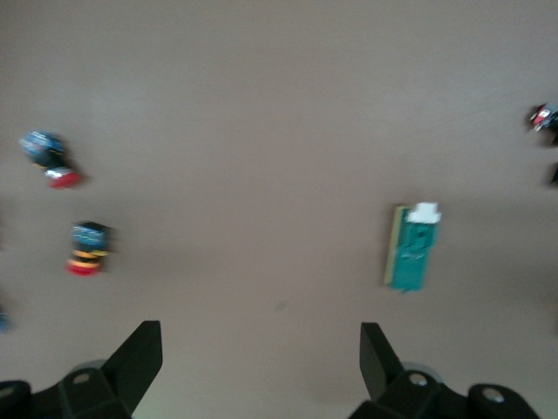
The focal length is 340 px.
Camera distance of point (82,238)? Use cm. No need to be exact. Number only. 48
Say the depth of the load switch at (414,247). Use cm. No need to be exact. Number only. 47
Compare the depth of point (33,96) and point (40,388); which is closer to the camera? point (33,96)
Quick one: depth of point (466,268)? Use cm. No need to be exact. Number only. 52
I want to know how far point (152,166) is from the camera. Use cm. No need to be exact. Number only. 49
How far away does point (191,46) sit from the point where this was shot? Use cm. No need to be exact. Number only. 46
